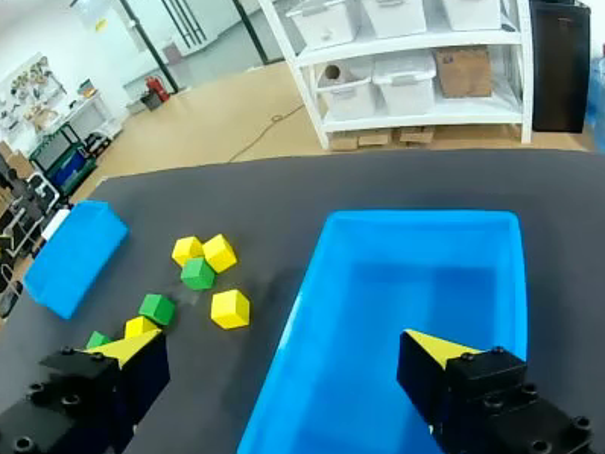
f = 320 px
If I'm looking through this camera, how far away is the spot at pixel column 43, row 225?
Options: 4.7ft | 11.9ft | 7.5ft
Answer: 7.5ft
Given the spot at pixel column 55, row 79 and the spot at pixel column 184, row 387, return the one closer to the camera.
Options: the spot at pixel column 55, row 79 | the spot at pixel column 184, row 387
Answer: the spot at pixel column 184, row 387
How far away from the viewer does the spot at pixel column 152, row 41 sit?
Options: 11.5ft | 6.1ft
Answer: 11.5ft
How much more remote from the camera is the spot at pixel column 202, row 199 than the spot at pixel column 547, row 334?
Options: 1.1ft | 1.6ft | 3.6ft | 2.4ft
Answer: 1.1ft
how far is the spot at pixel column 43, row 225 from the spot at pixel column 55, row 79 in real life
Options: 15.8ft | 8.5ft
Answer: 8.5ft
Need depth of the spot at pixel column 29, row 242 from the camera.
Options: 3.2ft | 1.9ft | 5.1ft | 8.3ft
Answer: 8.3ft
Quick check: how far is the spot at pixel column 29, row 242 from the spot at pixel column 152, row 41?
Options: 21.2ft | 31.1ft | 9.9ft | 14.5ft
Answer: 9.9ft
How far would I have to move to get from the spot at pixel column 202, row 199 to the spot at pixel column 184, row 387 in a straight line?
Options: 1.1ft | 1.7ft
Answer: 1.1ft
